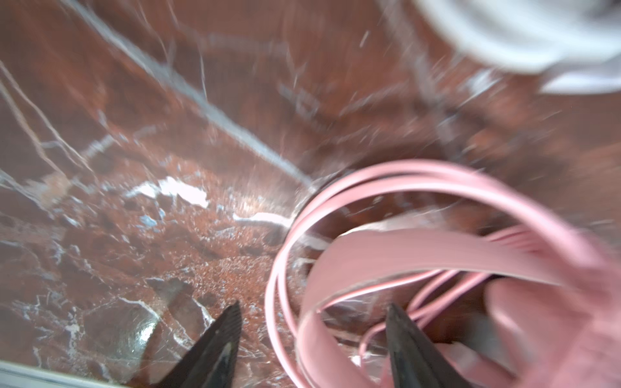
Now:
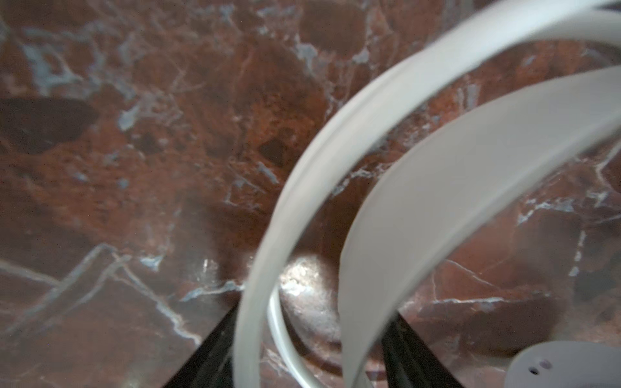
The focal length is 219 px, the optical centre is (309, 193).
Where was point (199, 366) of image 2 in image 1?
on the gripper
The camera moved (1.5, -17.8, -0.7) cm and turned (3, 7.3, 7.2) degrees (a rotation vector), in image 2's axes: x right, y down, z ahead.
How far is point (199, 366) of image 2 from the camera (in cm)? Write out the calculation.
Match in image 1: it moves with the camera, so can't triangulate
Depth ≈ 6.3 cm
